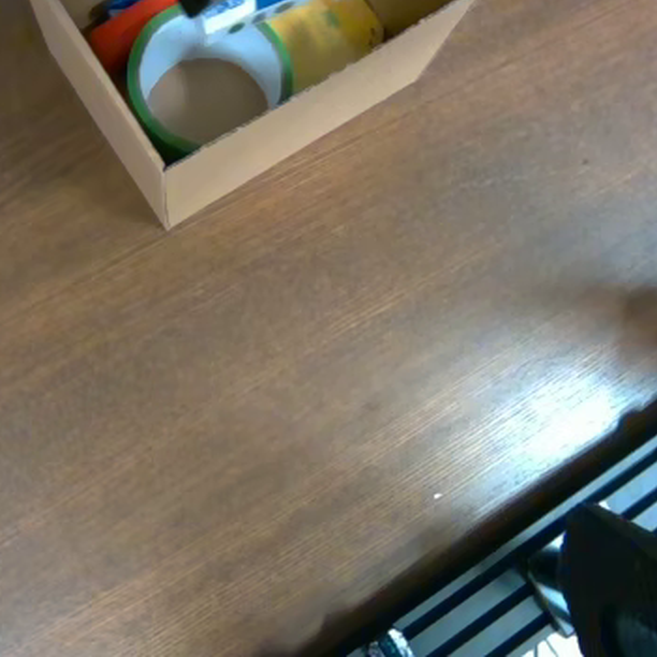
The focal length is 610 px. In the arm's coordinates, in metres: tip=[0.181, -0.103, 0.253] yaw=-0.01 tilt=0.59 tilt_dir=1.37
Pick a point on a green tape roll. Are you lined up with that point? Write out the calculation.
Green tape roll: pixel (169, 45)
Where the gripper would land: (213, 432)
Gap right in the image ≈ -0.030 m
Gap up in the image ≈ 0.219 m
Image right, in the arm's axes = (cos(yaw), sin(yaw)) = (cos(-0.01), sin(-0.01)) = (1.000, -0.010)
Image up, in the arm's axes = (-sin(yaw), cos(yaw)) = (0.010, 1.000)
Move = gap right * image right + gap up * image up = -0.030 * (1.000, -0.010) + 0.219 * (0.010, 1.000) = (-0.028, 0.219) m
New position = tip + move = (0.181, -0.103) + (-0.028, 0.219) = (0.153, 0.116) m
Distance to move = sqrt((-0.028)^2 + 0.219^2) = 0.221 m
Lined up (within 0.02 m)? 0.221 >= 0.02, so no
